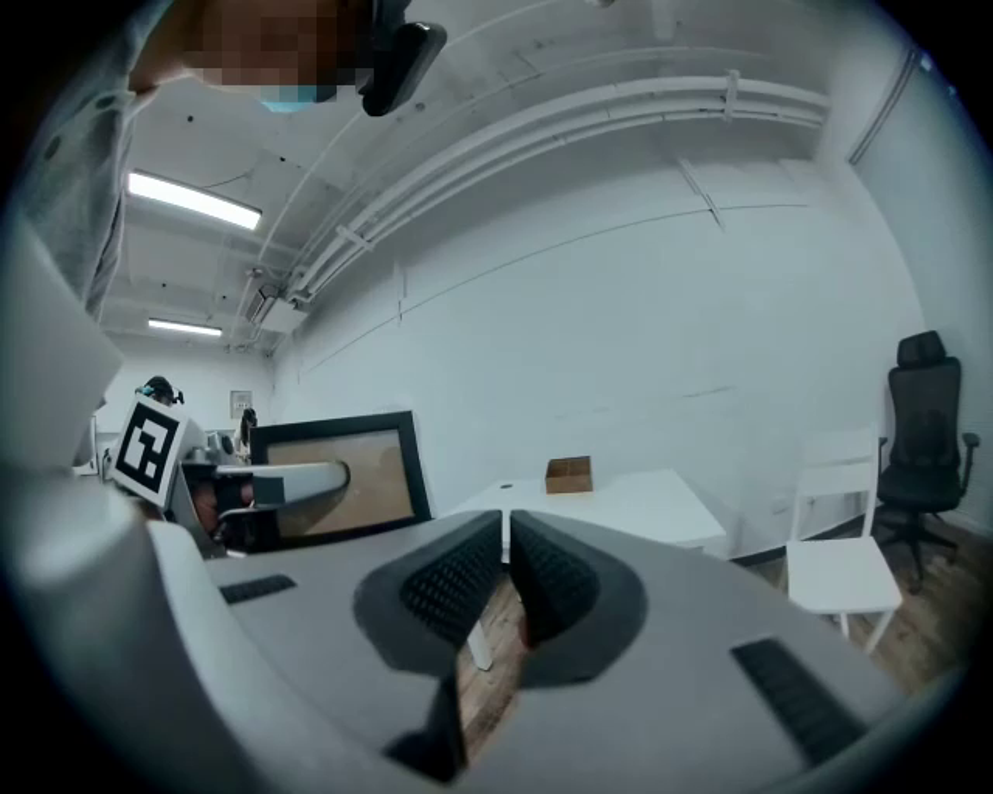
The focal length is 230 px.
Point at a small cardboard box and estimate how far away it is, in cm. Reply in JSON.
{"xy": [567, 475], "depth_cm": 98.8}
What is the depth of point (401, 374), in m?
1.955
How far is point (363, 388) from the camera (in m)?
2.207
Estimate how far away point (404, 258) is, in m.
2.061
